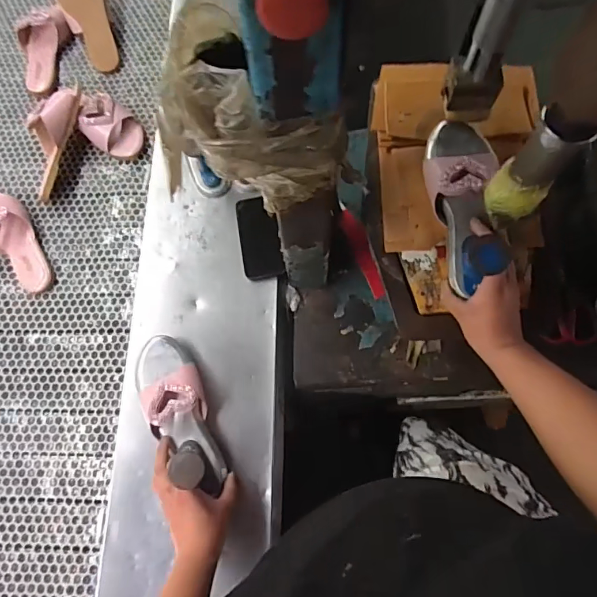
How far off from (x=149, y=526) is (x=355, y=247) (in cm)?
54.4

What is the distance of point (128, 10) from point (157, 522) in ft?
3.32

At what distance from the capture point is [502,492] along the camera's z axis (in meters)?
0.60

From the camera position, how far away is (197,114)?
0.44m

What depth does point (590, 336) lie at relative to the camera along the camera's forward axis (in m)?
0.74

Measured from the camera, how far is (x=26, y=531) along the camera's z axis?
2.319 feet

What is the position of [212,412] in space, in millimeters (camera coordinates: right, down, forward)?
(-134, 179, 706)

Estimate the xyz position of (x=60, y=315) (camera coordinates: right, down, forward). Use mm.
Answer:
(-417, 30, 786)

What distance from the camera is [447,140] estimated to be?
610 mm

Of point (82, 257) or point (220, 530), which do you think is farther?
point (82, 257)

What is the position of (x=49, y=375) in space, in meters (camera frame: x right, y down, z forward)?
(-0.423, 0.131, 0.766)

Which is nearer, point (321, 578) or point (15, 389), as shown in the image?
point (321, 578)

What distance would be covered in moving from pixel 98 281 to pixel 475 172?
25.08 inches

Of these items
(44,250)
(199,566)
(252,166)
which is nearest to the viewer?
(252,166)

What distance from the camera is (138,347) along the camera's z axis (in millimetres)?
722

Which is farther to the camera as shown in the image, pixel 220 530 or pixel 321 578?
pixel 220 530

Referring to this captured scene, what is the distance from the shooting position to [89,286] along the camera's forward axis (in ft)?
2.62

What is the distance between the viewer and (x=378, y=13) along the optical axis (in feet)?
5.44

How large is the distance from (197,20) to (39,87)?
670 millimetres

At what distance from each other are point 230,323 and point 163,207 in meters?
0.25

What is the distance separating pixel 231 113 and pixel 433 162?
1.112ft

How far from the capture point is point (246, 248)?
770 mm

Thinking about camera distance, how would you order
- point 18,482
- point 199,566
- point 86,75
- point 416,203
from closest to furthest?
point 199,566
point 416,203
point 18,482
point 86,75
